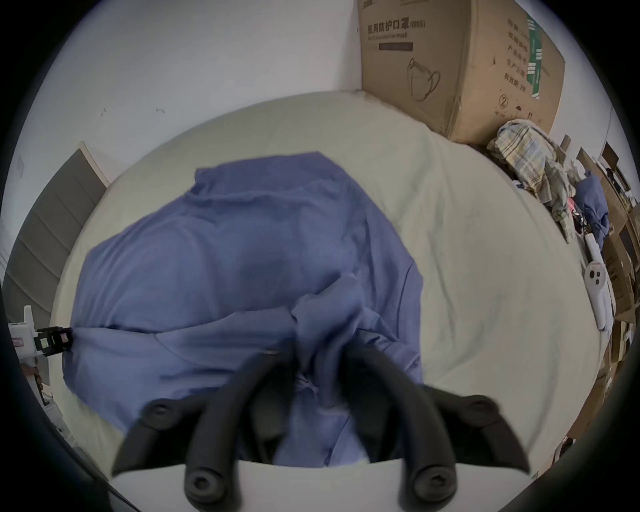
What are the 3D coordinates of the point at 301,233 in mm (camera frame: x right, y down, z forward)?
(-22, -27, 223)

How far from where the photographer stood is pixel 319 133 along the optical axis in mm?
318

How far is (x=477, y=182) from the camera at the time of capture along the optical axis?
0.217 metres

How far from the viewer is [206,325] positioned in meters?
0.173

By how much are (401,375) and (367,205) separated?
20.4cm

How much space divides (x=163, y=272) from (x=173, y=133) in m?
0.880

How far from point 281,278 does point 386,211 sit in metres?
0.134

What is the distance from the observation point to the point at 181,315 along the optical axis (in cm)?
18.7

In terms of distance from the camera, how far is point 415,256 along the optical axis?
16.2 centimetres

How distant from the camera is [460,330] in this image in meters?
0.123

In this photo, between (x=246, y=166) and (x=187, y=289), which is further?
(x=246, y=166)

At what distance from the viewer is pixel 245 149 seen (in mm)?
318

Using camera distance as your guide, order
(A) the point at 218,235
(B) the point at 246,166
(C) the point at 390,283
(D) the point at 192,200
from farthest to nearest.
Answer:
(B) the point at 246,166, (D) the point at 192,200, (A) the point at 218,235, (C) the point at 390,283

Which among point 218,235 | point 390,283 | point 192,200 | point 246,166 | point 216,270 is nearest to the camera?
point 390,283

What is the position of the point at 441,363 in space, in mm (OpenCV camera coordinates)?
(95, 83, 113)

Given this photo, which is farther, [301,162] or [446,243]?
[301,162]

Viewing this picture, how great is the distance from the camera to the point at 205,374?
0.497ft

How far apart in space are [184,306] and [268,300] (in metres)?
0.117

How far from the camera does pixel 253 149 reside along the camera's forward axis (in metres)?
0.313

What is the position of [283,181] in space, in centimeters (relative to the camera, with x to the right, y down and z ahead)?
(-5.6, -11.5, 27.2)

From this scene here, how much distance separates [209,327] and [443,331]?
0.224 m

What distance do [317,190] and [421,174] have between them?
0.150 m

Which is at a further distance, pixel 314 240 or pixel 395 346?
pixel 314 240
